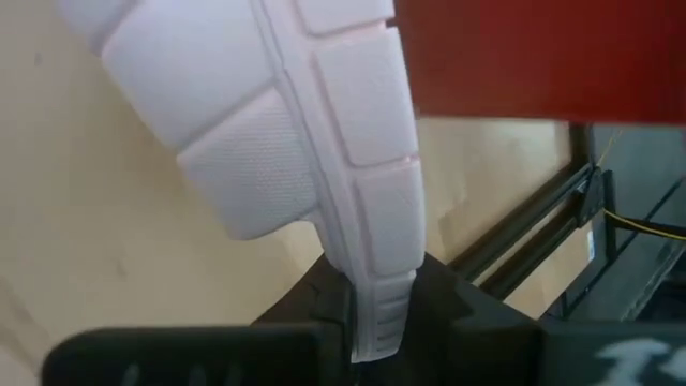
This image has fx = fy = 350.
Operator: Is the distance from the camera to the spot at pixel [373, 206] smaller than the distance from the camera to the spot at pixel [85, 219]?
Robot: yes
Operator: Estimate, in the real 3D scene, the distance from the spot at pixel [497, 132] to the slide located at [311, 128].
Robot: 34.7 centimetres
Operator: Depth to the spot at pixel [677, 292], please.
Robot: 316.6 centimetres
Operator: From the camera, how far is the slide located at [311, 128]?
Robot: 6.4 centimetres
Operator: Which is closer to where the photo was taken from, the spot at pixel [615, 71] or the spot at pixel [497, 132]?
Robot: the spot at pixel [615, 71]
